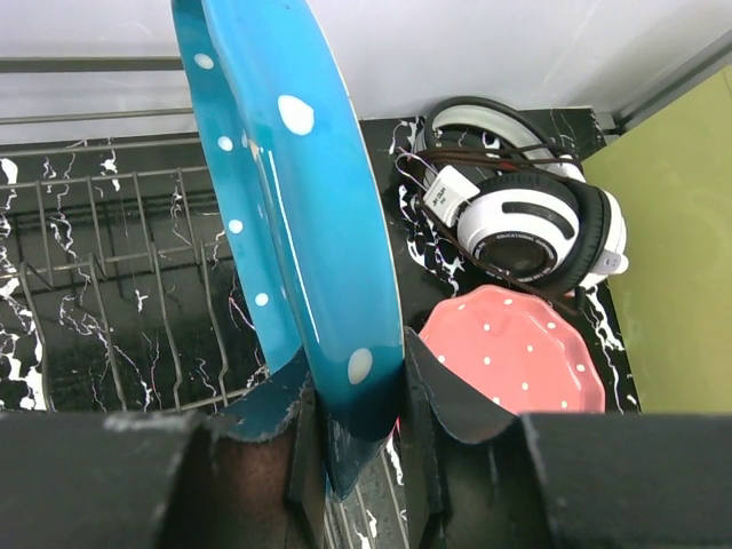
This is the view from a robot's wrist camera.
Q1. How far away does the spot at <394, 344> sit from the point where this was shot?
A1. 10.1 centimetres

Q2. Which has the larger depth value, the spot at <544, 396> or the spot at <259, 367>?
A2. The spot at <544, 396>

Q3. i need the depth for the spot at <491, 77>
A3. 40.6 centimetres

